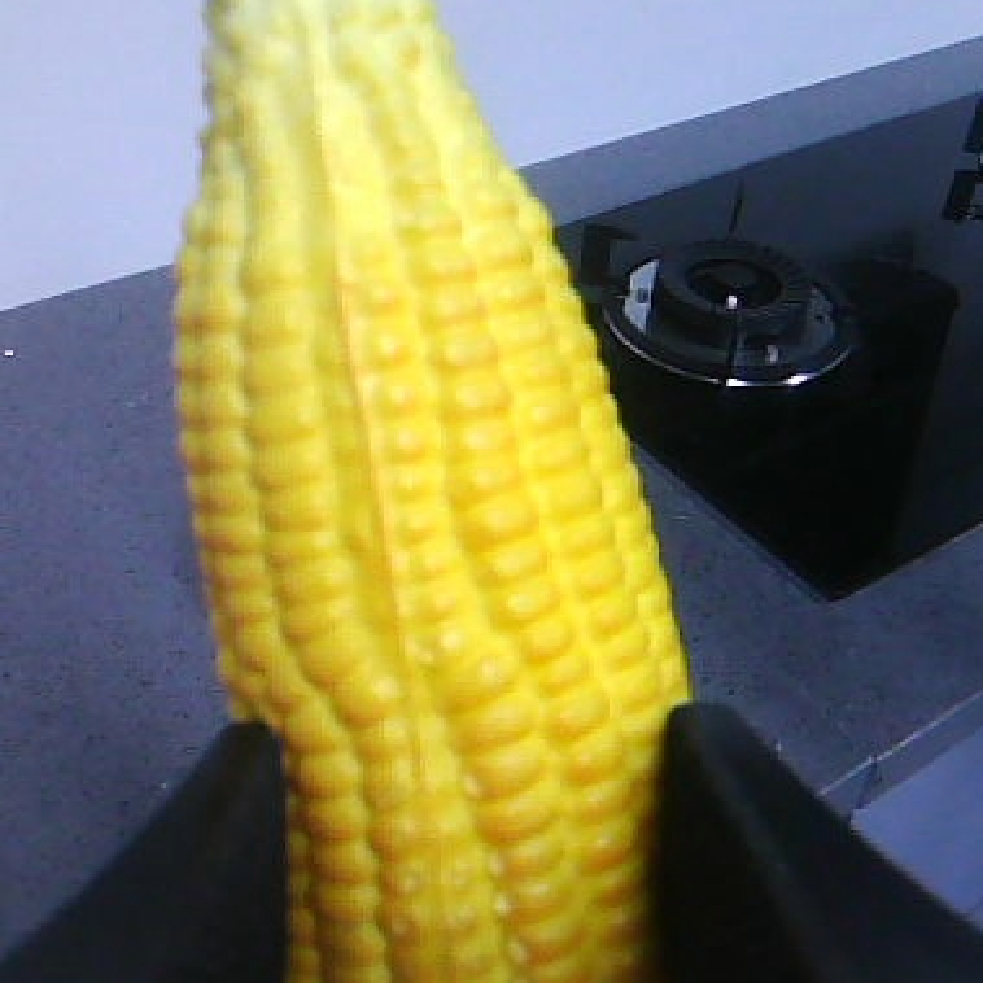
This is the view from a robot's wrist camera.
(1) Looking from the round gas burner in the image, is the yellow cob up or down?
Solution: Down.
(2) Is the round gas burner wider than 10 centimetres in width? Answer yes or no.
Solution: Yes.
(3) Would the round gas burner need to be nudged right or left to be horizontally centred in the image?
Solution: Left.
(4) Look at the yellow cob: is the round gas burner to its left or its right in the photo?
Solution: Right.
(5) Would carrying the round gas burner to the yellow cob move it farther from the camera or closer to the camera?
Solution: Closer.
